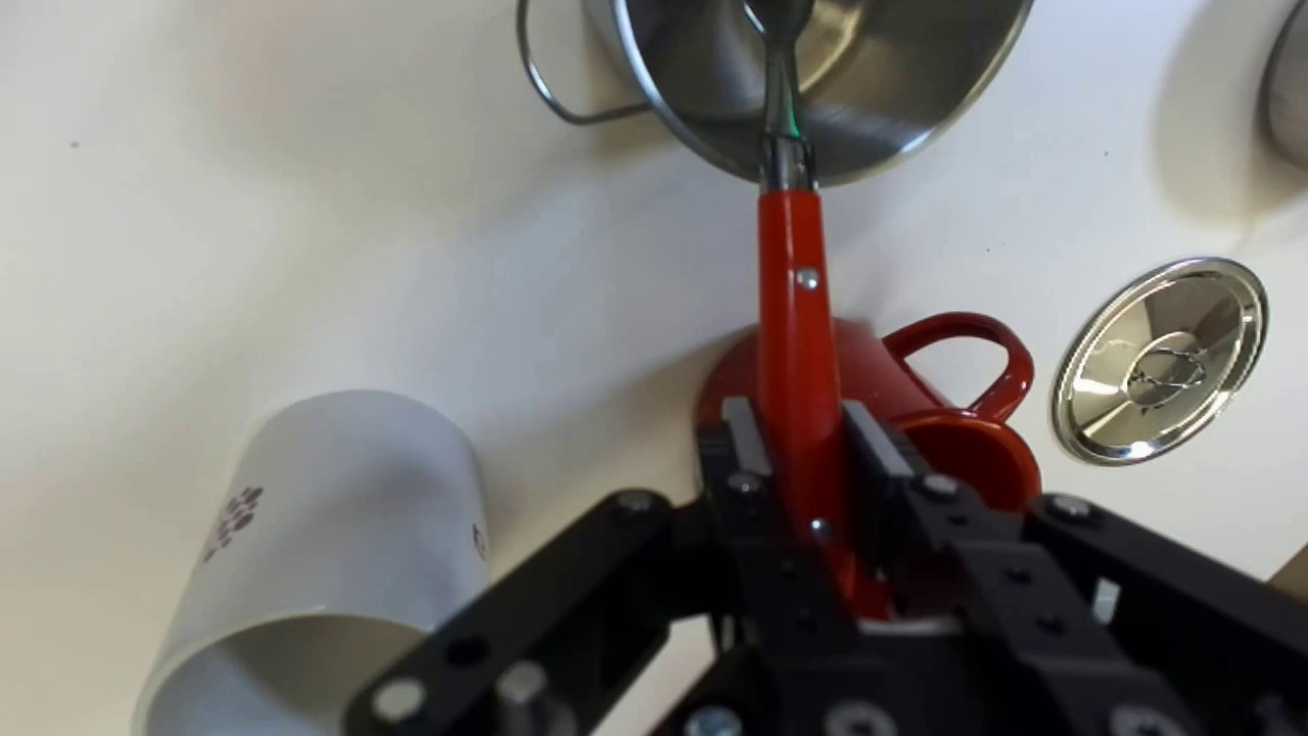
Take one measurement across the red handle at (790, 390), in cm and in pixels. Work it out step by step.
Real span ≈ 1.6 cm
Endpoints: (759, 392), (838, 387)
Span in the image = sqrt((838 - 759)^2 + (392 - 387)^2) = 79 px
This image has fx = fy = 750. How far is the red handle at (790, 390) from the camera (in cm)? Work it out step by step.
Depth = focal length * real span / span in the image = 750 * 1.6 / 79 = 15.2 cm
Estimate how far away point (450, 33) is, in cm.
20.3
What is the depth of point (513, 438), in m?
0.265
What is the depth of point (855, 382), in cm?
21.7
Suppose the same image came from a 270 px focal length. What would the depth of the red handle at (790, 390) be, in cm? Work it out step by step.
Depth = focal length * real span / span in the image = 270 * 1.6 / 79 = 5.5 cm
